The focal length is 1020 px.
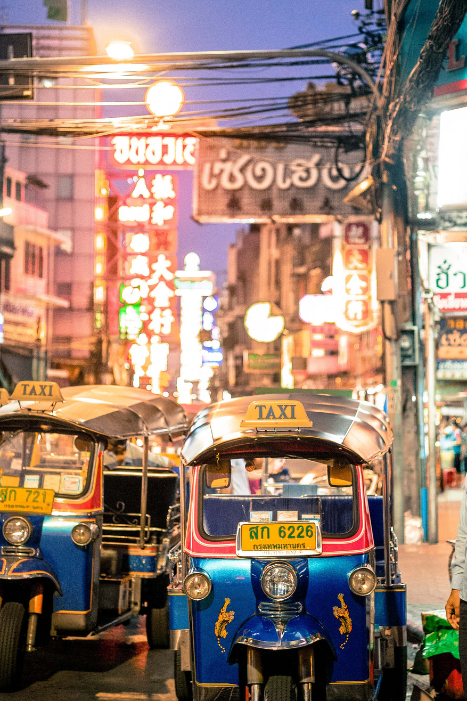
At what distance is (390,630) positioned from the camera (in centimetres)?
701

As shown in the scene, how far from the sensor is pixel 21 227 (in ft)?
207

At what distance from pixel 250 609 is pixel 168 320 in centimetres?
4121

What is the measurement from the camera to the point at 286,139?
18237 mm

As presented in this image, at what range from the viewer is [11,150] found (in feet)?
253

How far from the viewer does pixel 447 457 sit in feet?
110

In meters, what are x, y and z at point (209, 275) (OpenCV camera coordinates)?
(-1.52, -4.69, 63.36)

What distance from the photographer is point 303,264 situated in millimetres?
77347

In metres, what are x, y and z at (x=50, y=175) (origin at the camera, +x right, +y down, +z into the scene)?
(-13.61, -13.01, 75.77)

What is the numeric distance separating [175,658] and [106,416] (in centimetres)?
248

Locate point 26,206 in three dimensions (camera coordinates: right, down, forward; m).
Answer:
(-12.94, -9.01, 63.80)

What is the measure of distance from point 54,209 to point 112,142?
161 feet

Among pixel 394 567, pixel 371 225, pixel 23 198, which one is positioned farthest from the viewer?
pixel 23 198

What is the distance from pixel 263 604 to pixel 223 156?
61.5ft

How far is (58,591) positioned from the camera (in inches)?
312

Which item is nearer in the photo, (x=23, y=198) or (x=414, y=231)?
(x=414, y=231)

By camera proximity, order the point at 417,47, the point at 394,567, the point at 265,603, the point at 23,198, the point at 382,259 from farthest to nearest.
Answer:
the point at 23,198
the point at 382,259
the point at 417,47
the point at 394,567
the point at 265,603

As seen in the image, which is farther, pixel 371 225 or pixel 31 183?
pixel 31 183

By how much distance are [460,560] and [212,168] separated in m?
19.1

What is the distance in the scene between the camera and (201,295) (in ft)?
210

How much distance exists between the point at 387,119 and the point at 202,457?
7.72 meters

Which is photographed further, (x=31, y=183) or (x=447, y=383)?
(x=31, y=183)

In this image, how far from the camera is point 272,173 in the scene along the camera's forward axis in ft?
77.1
